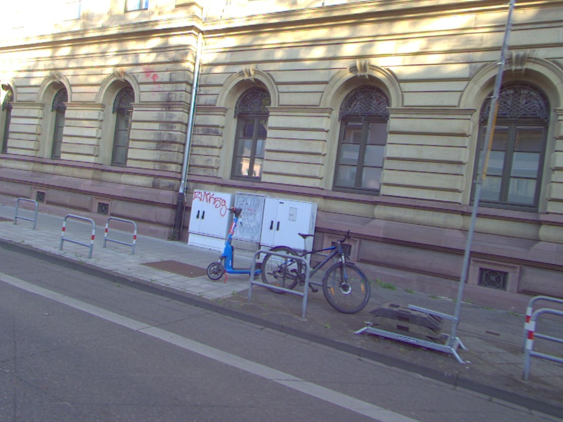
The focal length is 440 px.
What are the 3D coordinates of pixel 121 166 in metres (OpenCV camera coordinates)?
(-5.01, -1.34, 13.41)

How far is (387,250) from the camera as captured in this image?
30.5ft

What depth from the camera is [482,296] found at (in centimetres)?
846

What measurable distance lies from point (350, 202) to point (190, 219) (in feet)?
14.1

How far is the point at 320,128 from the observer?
10245mm

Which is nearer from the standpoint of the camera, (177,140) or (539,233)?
(539,233)

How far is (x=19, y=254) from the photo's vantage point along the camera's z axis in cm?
805

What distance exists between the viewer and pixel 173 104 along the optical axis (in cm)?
1182

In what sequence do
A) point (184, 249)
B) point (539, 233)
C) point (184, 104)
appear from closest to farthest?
point (539, 233)
point (184, 249)
point (184, 104)

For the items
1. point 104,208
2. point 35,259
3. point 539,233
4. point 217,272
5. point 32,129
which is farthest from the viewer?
point 32,129

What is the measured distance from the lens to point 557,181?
26.8 feet

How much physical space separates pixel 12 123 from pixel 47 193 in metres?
3.54

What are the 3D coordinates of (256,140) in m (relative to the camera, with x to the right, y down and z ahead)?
(-0.68, -1.83, 11.78)

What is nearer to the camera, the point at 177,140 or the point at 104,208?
the point at 177,140

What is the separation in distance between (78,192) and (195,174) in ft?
14.0

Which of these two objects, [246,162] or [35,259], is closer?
[35,259]

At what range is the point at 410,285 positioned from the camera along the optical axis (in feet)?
29.5

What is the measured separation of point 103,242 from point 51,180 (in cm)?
540

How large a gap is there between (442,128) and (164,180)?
23.3ft

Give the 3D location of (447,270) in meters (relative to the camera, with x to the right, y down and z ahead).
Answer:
(3.20, 1.11, 8.78)

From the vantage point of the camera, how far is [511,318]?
7.69m

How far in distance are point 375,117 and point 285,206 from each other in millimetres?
2903

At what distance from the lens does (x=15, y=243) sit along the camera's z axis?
27.6 feet
